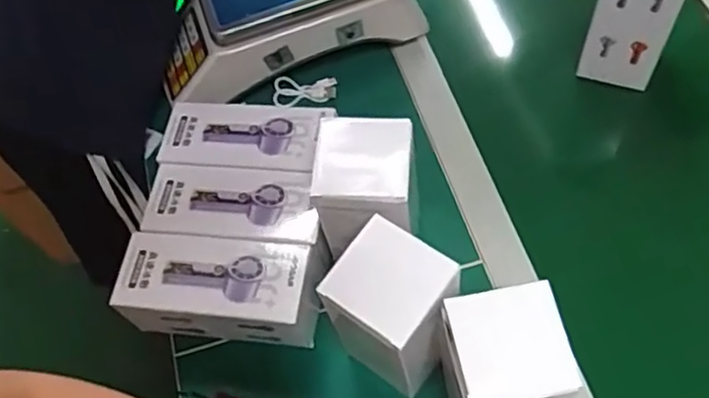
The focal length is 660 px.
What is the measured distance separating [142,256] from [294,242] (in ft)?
0.442

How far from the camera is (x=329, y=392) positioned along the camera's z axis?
575 mm

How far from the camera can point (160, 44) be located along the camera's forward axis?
29.54 inches

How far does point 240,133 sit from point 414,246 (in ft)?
0.852

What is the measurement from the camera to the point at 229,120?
2.084ft

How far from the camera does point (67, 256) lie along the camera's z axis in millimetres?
1417

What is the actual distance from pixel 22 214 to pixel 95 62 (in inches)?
25.27

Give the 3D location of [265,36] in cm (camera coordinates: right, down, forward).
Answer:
(-8.9, -16.1, 65.4)

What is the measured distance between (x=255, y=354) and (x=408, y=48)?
0.383m

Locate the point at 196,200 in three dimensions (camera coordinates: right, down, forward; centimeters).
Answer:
(-14.3, 0.1, 59.8)

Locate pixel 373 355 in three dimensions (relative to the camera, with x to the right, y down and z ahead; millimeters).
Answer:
(16, 136, 572)

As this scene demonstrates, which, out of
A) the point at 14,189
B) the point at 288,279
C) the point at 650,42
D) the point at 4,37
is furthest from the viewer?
the point at 14,189

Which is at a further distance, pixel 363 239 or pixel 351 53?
pixel 351 53

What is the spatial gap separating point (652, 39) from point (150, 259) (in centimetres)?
50.8

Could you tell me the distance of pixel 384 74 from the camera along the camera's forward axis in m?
0.751

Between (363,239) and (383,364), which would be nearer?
(363,239)

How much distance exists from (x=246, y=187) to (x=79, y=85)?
0.309 metres

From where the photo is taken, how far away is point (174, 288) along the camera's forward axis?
559mm

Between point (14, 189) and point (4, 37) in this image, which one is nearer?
point (4, 37)

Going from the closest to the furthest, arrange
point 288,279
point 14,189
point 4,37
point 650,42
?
point 288,279 < point 650,42 < point 4,37 < point 14,189

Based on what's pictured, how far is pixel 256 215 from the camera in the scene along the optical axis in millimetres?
585

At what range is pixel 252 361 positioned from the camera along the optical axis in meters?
0.595

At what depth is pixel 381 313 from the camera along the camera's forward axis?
42.9cm
